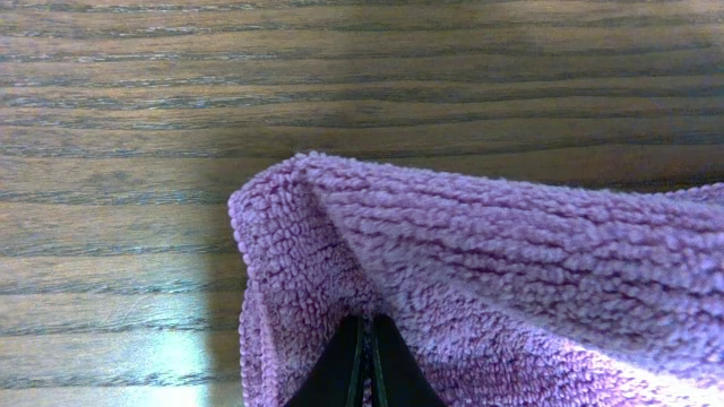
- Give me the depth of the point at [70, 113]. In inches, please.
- 3.4 in from the camera.
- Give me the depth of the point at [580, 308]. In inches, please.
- 3.2 in from the camera.
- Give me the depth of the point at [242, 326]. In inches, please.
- 3.7 in from the camera.
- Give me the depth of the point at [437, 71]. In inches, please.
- 3.8 in from the camera.
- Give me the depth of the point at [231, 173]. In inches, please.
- 3.6 in from the camera.
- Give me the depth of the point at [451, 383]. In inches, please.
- 3.8 in from the camera.
